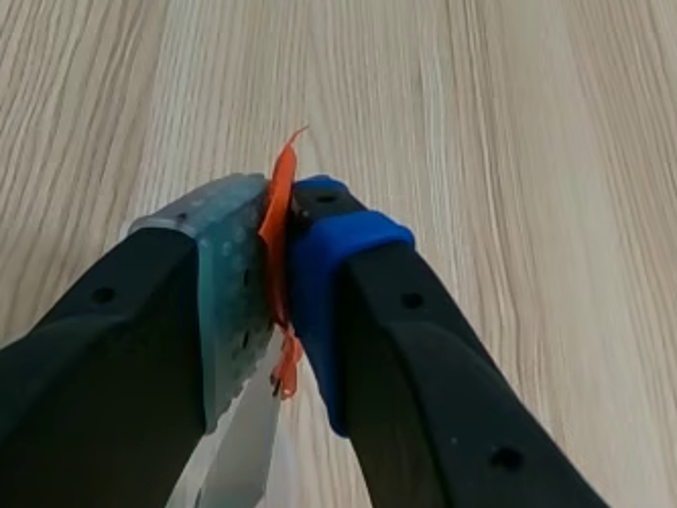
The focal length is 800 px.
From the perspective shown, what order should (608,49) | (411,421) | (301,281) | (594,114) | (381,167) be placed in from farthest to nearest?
(608,49) → (594,114) → (381,167) → (301,281) → (411,421)

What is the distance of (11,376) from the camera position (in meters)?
0.073

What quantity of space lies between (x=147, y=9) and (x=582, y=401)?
28.6 centimetres

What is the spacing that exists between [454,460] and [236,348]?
0.058 metres

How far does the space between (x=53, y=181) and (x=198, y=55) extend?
4.01 inches

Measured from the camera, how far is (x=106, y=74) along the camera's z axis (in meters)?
0.373

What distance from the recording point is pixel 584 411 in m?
0.366

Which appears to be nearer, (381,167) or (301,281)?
(301,281)

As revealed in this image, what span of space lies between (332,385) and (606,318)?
1.034 feet

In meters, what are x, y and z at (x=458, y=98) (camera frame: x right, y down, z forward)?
(0.067, -0.087, 0.436)

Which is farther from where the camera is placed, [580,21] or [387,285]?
[580,21]

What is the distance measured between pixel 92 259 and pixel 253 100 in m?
0.116

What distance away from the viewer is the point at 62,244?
32.8 centimetres

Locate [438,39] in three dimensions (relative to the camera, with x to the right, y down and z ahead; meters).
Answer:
(0.058, -0.125, 0.453)

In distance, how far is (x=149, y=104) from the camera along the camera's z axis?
372mm

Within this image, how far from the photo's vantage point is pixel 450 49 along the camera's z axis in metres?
0.453

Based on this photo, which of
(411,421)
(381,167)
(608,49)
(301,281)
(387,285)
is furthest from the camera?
(608,49)

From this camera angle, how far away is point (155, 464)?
99 mm

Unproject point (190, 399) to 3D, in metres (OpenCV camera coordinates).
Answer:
(-0.019, 0.019, 0.106)

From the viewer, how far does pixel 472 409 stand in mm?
72

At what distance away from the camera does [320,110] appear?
1.320ft

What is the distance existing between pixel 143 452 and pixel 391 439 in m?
0.030

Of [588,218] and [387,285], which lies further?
[588,218]
